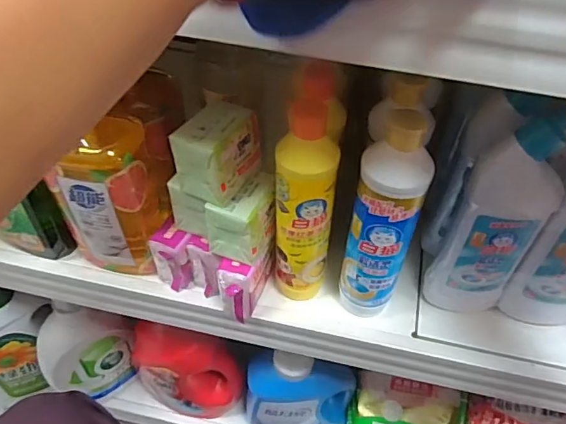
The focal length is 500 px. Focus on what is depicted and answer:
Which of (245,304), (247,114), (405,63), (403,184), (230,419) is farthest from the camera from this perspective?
(230,419)

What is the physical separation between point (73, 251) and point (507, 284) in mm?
477

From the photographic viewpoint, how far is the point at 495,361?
49.9 cm

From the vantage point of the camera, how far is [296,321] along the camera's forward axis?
0.536 meters

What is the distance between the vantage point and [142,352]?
0.783 m

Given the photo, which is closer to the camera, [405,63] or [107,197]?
[405,63]

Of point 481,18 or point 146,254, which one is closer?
point 481,18

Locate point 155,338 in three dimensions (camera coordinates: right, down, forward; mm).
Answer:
(-185, 185, 723)

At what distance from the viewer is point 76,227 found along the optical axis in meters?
0.523

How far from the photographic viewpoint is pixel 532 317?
51.3 cm

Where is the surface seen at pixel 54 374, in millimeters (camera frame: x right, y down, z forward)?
(-347, 248, 763)

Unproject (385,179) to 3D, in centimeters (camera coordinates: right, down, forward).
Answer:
(8.2, -2.5, 39.1)

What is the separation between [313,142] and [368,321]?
0.234 meters

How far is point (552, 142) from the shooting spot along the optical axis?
37.4cm

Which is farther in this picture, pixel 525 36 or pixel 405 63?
pixel 405 63

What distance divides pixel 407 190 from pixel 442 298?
191 mm

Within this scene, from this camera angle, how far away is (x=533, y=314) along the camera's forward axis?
1.664 feet

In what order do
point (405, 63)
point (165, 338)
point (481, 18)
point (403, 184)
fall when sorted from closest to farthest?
point (481, 18), point (405, 63), point (403, 184), point (165, 338)

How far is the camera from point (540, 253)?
459mm

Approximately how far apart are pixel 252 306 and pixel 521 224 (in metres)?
0.271

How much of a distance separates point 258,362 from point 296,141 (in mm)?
448

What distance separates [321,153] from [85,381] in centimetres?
61.7

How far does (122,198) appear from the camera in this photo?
46.4cm
